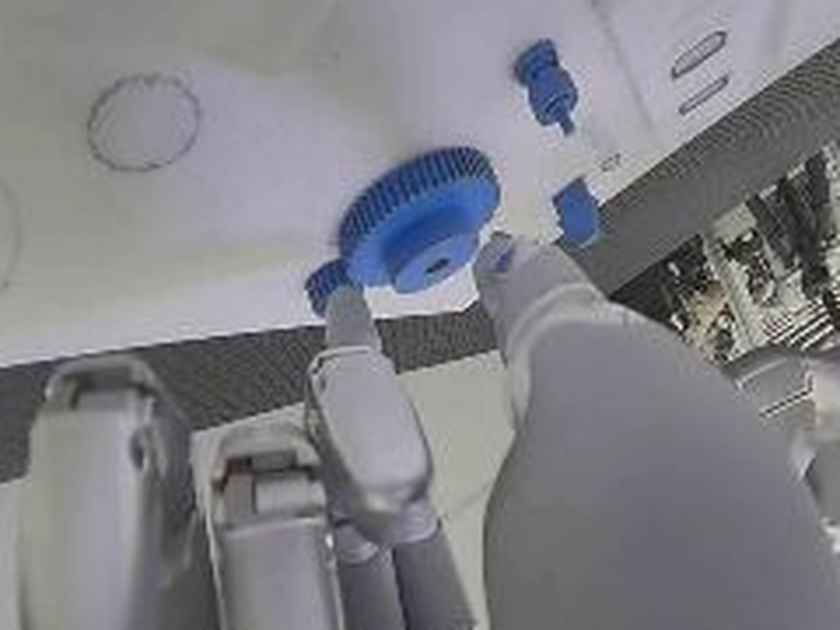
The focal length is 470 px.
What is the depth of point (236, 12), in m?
0.069
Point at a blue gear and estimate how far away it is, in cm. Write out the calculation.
Location: (421, 218)
Edges: (344, 261), (494, 186)
Size in the image = √((494 - 344)² + (261 - 186)²) = 168 px
Physical size ≈ 5.7 cm
Distance from the camera = focal length · physical size / size in the image = 470 · 5.7 / 168 = 15.9 cm
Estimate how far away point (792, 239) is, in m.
0.667
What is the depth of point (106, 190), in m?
0.083
